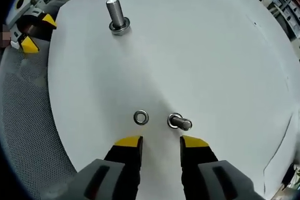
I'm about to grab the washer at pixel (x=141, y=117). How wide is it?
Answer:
The real width of the washer at pixel (x=141, y=117) is roughly 0.8 inches.
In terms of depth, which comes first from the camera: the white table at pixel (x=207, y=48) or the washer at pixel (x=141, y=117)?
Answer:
Looking at the white table at pixel (x=207, y=48) and the washer at pixel (x=141, y=117), the camera sits closer to the washer.
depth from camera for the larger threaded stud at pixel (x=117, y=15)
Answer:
The larger threaded stud at pixel (x=117, y=15) appears at a camera distance of 5.1 inches.
